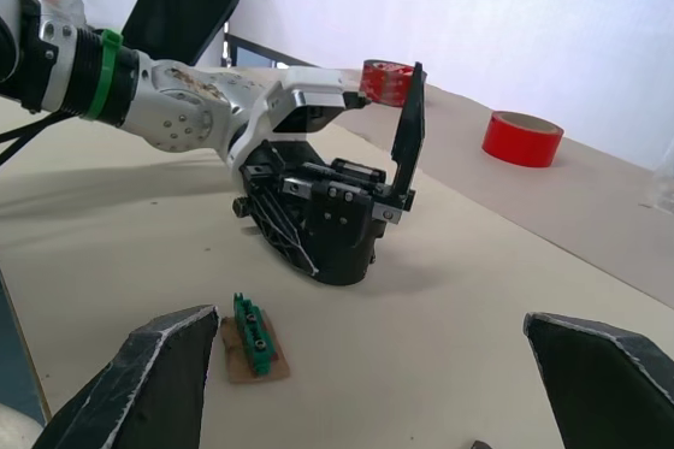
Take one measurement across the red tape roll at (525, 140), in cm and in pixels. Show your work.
True span ≈ 9.0 cm
Opposite edges: (487, 128), (554, 150)
Apparent span = sqrt((554 - 487)^2 + (150 - 128)^2) = 71 px
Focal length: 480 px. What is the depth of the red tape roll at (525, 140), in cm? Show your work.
Depth = focal length * true span / apparent span = 480 * 9.0 / 71 = 60.8 cm
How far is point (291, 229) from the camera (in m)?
0.306
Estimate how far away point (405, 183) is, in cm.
28.2
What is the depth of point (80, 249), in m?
0.293
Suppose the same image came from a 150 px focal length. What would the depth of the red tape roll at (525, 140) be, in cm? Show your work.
Depth = focal length * true span / apparent span = 150 * 9.0 / 71 = 19.0 cm
